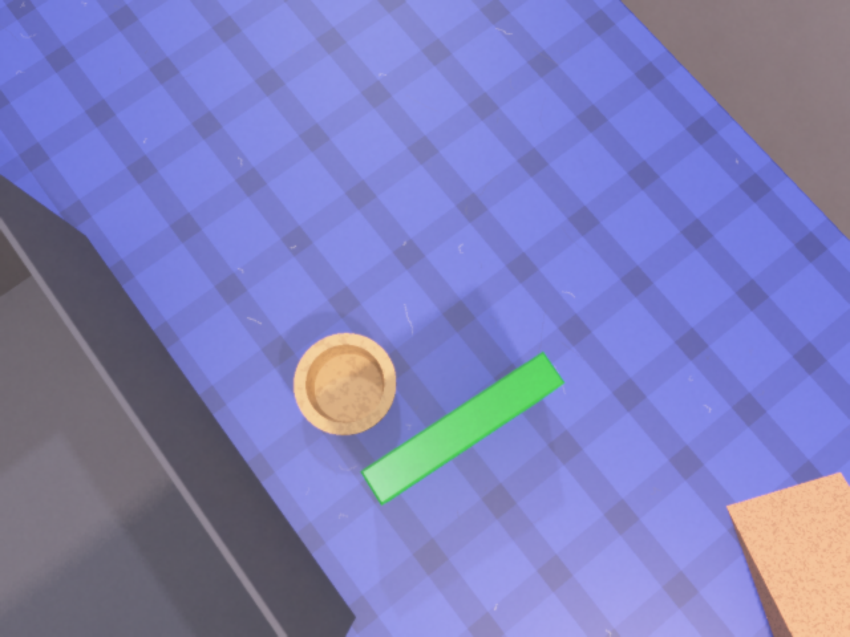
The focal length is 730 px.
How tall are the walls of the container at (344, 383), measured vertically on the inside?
Approx. 0.012 meters.
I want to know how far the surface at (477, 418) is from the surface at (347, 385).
Approx. 0.063 meters.
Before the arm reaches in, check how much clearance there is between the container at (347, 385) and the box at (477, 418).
Approx. 0.013 meters.
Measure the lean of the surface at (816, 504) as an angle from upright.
Approx. 69 deg.
